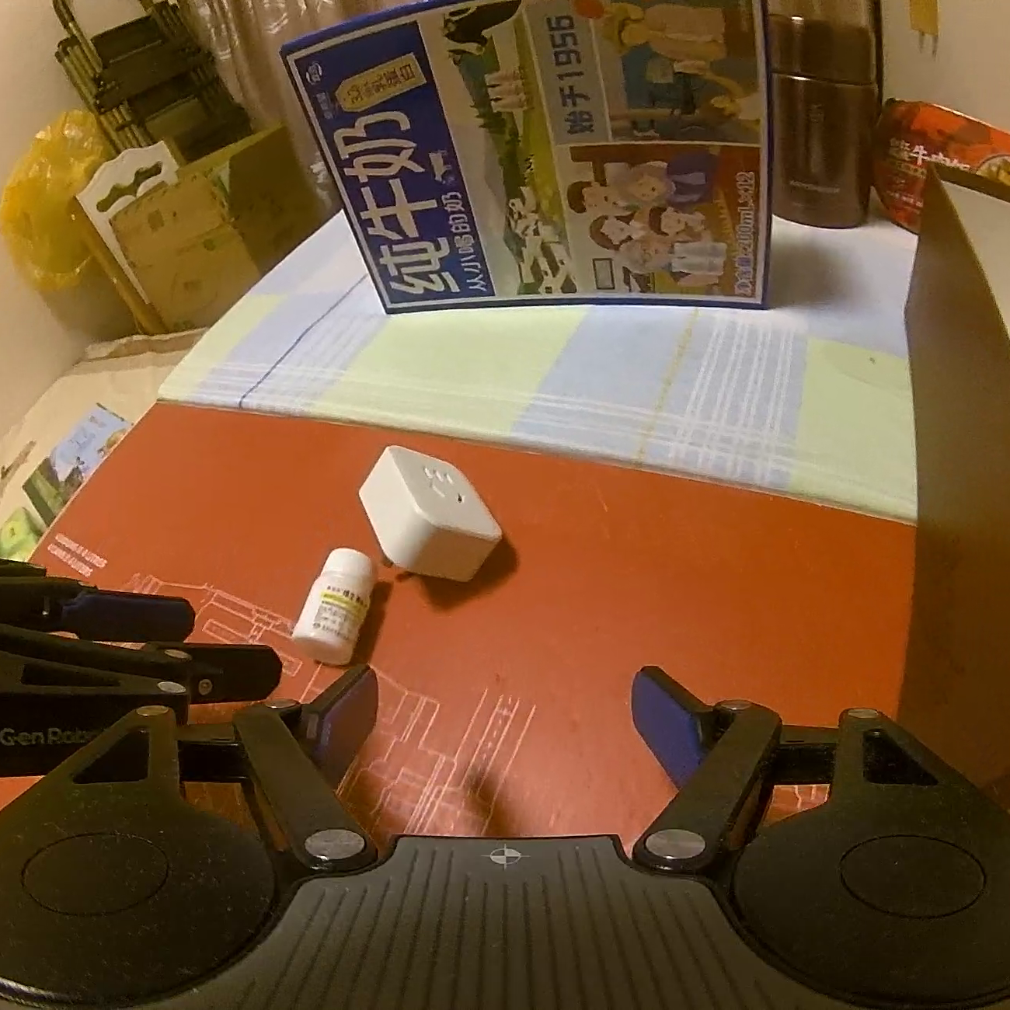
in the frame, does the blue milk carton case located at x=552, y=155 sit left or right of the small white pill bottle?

right

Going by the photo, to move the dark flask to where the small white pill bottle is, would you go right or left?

left

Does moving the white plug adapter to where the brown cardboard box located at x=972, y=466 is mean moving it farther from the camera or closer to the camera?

closer

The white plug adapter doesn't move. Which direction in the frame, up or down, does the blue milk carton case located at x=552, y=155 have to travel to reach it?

down

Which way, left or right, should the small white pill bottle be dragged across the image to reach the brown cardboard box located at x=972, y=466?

right

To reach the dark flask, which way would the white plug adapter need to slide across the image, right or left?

right

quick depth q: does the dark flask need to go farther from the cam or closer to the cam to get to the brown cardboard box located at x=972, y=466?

closer

